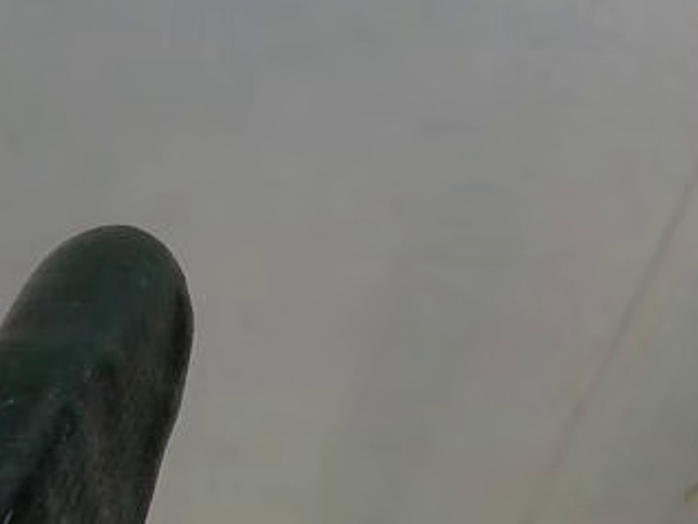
**Which object lies further away from the lens, the spot at (438, 244) or the spot at (292, 34)?**
The farther one is the spot at (438, 244).

**What's the distance to the spot at (442, 264) from the camera position?**
Somewhere near 69.3 cm.

**How far into the scene is the spot at (29, 394), counting from the camera?**
Depth: 6.9 cm.

**How far is the spot at (646, 116) from where the picture was taken?**
Approximately 63.7 cm.

**How far is the spot at (120, 361) from where the picture was taken?**
Roughly 7.9 cm.

